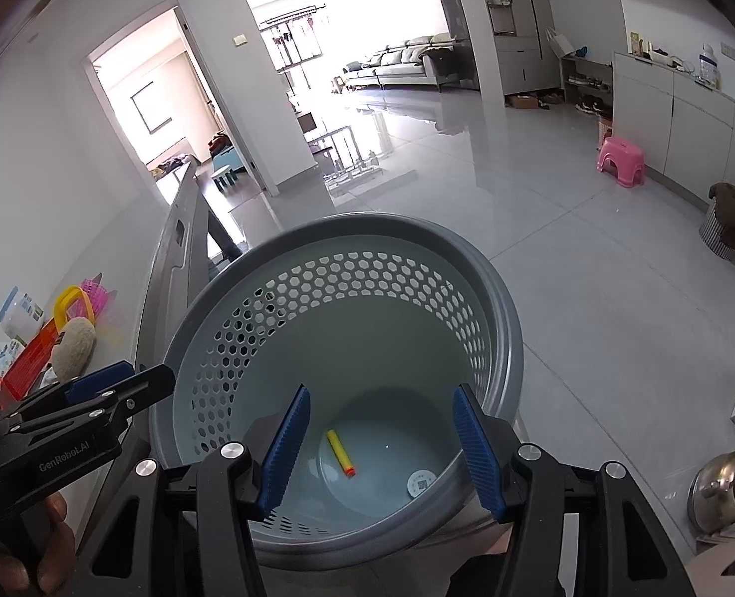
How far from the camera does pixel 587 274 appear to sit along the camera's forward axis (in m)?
0.98

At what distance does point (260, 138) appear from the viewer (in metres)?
1.99

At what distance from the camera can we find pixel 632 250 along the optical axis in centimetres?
97.5

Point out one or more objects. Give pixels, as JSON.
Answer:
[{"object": "kettle", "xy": [729, 489]}, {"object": "small clear round lid", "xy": [420, 481]}]

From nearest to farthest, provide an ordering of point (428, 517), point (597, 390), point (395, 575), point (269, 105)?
point (428, 517) → point (395, 575) → point (597, 390) → point (269, 105)

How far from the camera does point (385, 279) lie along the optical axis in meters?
0.29

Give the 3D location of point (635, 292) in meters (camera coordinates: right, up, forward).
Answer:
(1.038, 0.049, 0.853)

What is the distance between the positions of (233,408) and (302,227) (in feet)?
0.61

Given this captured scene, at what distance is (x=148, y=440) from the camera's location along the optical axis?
6.31 inches

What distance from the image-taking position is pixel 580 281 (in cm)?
97.6

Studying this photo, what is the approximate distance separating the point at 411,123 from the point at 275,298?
301.4 cm

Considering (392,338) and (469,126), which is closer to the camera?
(392,338)

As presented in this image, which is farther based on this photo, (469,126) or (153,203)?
(469,126)

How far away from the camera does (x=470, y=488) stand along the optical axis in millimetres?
103

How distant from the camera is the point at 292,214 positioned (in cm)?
198.3

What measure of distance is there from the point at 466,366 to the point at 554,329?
852mm

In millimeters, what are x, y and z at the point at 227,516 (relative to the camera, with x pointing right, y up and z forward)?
(-31, -46, 49)

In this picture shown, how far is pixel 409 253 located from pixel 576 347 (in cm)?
88.1
